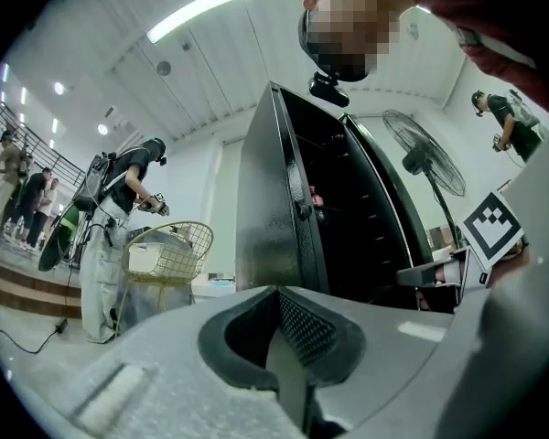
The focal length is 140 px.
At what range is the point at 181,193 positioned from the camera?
161.9 cm

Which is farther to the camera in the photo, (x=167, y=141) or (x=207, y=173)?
(x=167, y=141)

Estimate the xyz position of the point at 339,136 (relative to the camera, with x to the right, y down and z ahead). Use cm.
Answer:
(26.5, -33.6, 47.9)

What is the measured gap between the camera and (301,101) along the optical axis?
1.315 feet

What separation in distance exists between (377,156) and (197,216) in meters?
1.581

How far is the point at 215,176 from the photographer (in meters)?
1.787

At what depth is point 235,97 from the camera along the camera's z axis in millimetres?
1639

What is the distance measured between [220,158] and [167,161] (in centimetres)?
116.2

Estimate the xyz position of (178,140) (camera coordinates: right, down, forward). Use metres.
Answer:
(-1.818, -1.510, 2.100)

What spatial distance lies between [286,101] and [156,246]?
77.7 cm

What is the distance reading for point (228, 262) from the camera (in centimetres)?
133.4

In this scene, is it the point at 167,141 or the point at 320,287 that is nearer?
the point at 320,287

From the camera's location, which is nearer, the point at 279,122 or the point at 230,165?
the point at 279,122

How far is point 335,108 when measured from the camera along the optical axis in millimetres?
1656

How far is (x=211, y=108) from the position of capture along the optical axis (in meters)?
1.733

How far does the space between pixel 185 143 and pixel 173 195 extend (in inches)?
45.44

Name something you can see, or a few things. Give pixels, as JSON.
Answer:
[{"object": "wire basket", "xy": [167, 255]}]

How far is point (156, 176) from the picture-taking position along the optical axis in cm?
201.3
